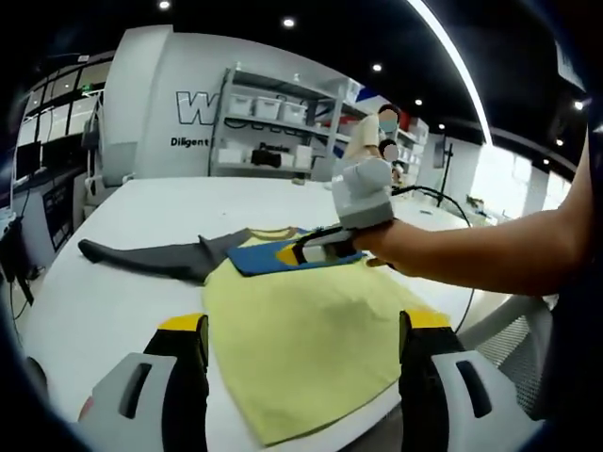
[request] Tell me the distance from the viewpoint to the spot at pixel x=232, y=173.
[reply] 2.5 m
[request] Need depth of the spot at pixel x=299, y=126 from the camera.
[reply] 2.2 m
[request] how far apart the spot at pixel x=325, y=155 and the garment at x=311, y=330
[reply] 2.6 m
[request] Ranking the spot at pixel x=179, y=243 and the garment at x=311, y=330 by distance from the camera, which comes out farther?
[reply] The spot at pixel x=179, y=243
